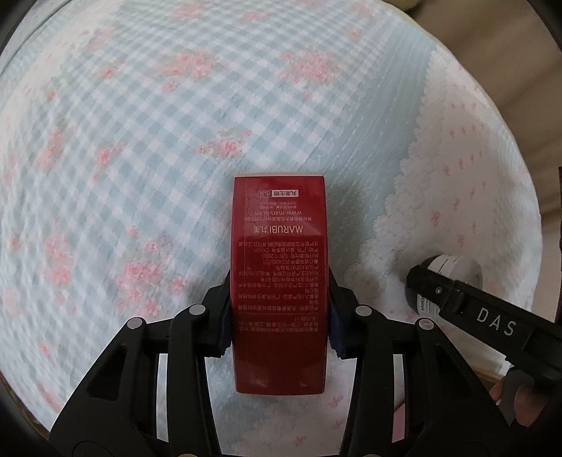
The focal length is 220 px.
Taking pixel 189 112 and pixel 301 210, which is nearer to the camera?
pixel 301 210

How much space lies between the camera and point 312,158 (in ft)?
0.498

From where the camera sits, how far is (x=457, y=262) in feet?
0.391

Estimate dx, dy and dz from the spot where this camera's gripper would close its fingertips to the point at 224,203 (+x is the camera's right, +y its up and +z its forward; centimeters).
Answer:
(-3.5, 4.5, 0.5)

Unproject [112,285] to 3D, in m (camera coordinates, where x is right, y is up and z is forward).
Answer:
(-0.115, -0.046, 0.111)

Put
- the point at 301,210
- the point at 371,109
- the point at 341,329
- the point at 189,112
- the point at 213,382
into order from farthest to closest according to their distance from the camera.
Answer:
the point at 371,109 > the point at 189,112 > the point at 213,382 > the point at 301,210 > the point at 341,329

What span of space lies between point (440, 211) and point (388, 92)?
0.444 feet

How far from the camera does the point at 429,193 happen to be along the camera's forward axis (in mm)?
169

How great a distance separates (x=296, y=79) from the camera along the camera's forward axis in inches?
6.33

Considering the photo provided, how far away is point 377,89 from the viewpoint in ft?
0.585

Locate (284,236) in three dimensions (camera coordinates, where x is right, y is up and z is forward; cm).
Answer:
(0.2, -0.7, 8.8)

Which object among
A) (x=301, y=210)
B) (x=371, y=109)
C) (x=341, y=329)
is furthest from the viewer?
(x=371, y=109)

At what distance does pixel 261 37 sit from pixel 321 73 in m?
0.078

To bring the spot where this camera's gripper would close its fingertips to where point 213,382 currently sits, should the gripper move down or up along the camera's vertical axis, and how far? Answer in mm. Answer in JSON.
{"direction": "down", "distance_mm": 80}

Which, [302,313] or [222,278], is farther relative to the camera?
[222,278]

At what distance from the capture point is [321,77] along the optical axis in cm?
16.7

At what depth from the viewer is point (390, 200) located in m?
0.159

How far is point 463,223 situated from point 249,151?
23.3 centimetres

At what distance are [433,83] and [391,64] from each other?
3.33 inches

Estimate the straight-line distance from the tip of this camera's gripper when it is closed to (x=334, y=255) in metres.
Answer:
0.042

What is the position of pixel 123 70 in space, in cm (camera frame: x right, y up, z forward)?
(-15.4, 14.7, 13.2)

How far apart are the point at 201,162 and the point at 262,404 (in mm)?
184

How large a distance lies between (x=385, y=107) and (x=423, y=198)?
97mm

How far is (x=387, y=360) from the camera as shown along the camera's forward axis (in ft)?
0.155

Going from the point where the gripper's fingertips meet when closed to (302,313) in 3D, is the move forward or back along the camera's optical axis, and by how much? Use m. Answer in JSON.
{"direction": "back", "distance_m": 0.050}

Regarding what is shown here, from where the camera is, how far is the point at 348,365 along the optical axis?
132mm
